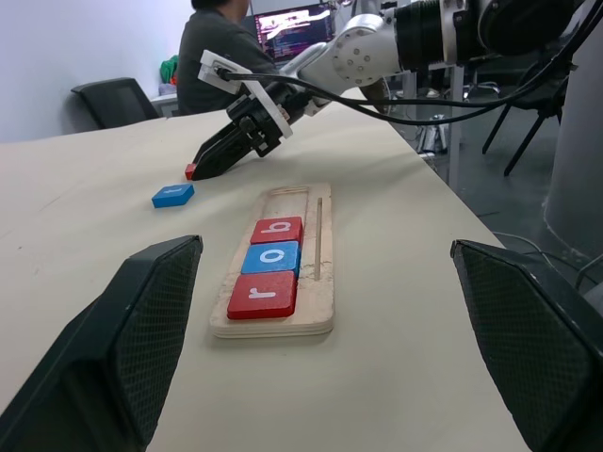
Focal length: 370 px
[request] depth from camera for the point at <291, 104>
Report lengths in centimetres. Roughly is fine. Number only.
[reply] 37
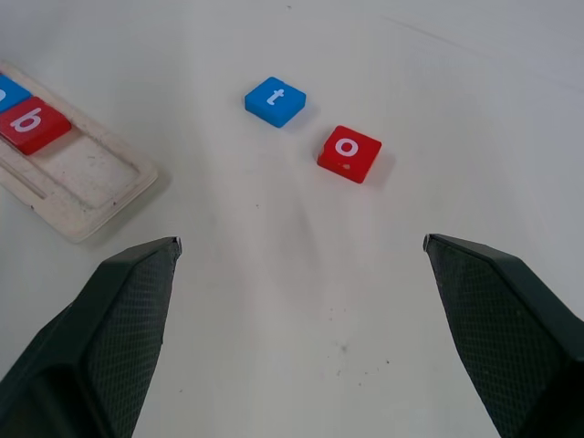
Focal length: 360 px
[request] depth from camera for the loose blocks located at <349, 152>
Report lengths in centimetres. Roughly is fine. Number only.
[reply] 22
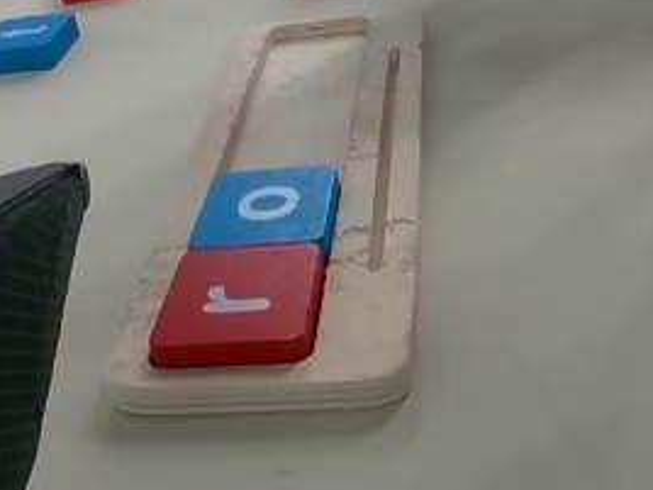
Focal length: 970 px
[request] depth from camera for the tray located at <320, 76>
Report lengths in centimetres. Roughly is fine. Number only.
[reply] 31
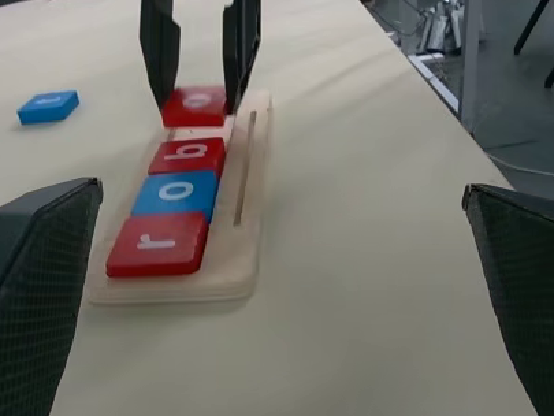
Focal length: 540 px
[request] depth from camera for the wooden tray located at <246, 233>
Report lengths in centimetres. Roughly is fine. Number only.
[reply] 22
